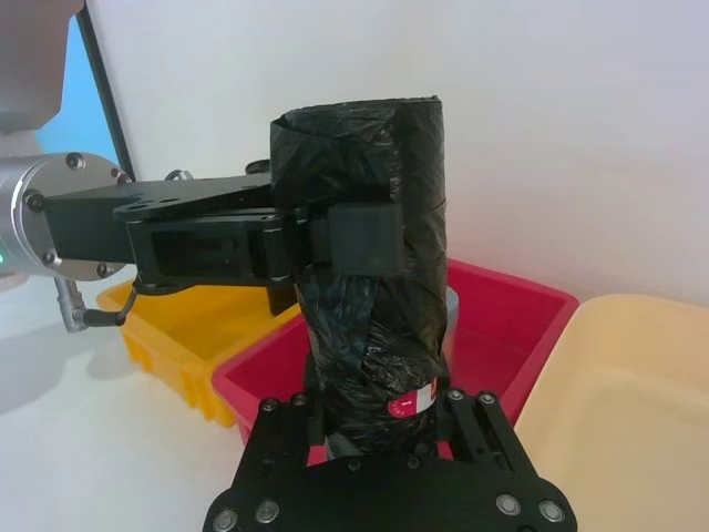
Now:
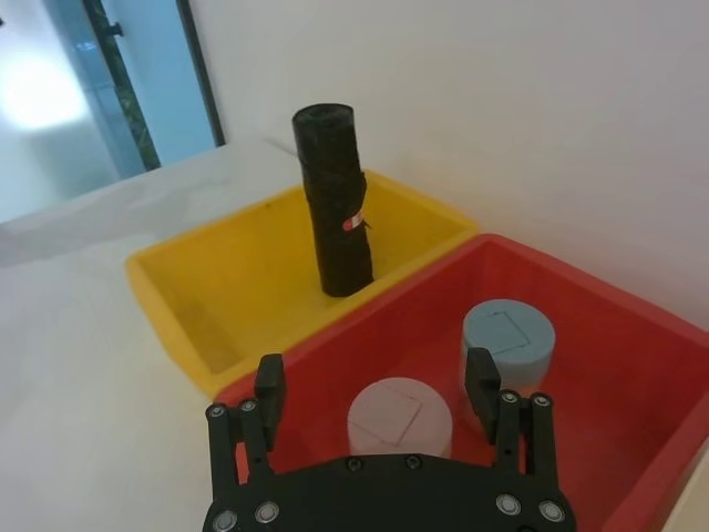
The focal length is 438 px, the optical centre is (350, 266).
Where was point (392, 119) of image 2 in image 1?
hidden
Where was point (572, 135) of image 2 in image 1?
[454, 178]
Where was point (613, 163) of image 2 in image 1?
[482, 194]
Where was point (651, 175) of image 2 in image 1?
[505, 200]
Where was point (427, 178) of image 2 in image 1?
hidden
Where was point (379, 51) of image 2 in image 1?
hidden
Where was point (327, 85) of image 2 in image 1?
[259, 153]
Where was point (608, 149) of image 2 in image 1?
[478, 185]
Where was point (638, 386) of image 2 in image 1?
[518, 338]
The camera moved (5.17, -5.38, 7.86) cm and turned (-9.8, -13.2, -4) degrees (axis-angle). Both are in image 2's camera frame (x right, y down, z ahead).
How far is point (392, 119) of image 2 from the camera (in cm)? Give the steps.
In image 1: hidden, so can't triangulate
Depth by eye ≈ 41.5 cm
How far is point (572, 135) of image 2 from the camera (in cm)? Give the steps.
In image 1: (454, 178)
Lens distortion: small
Corrected for the turn = (454, 178) rotated by (9.8, 13.2, 4) degrees = (588, 97)
Disparity in y = 97 - 135 = -38 px
Pixels from centre = 97 - 266 = -169 px
Depth = (focal length × move down - pixels from centre × move ahead) / disparity = (438 × (-5.38) - (-169) × 7.86) / (-38) = (-2356.44 - (-1328.34)) / (-38) = -1028.1 / (-38) = 27.1 cm
